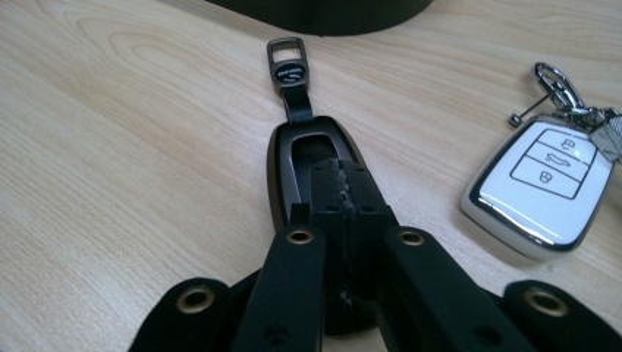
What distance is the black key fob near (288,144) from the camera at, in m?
The black key fob near (288,144) is at a depth of 0.126 m.
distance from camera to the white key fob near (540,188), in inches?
The white key fob near (540,188) sits 4.7 in from the camera.
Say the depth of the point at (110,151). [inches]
Relative to the camera, the point at (110,151) sits at a depth of 6.0 in.
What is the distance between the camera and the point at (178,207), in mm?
From the lens, the point at (178,207) is about 137 mm away.
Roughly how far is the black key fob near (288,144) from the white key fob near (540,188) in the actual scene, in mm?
The distance of the black key fob near (288,144) from the white key fob near (540,188) is about 97 mm.
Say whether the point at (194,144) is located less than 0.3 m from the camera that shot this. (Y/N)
Y.
